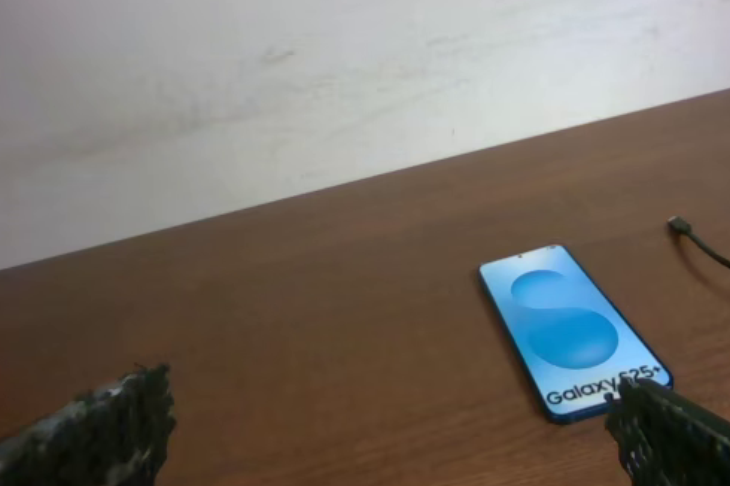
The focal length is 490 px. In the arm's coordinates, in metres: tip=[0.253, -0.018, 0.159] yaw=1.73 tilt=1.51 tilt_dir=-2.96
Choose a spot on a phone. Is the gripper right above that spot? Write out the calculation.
Phone: pixel (584, 352)
Spot straight below the gripper: below the image
Gap right in the image ≈ 0.081 m
Gap up in the image ≈ 0.162 m
Image right, in the arm's axes = (cos(yaw), sin(yaw)) = (cos(1.73), sin(1.73)) = (-0.159, 0.987)
Image up, in the arm's axes = (-sin(yaw), cos(yaw)) = (-0.987, -0.159)
Move = gap right × image right + gap up × image up = 0.081 × (-0.159, 0.987) + 0.162 × (-0.987, -0.159) = (-0.173, 0.054) m
New position = tip + move = (0.253, -0.018) + (-0.173, 0.054) = (0.080, 0.036) m
Distance to move = √((-0.173)² + 0.054²) = 0.181 m
Lined up (within 0.02 m)? 0.181 ≥ 0.02, so no
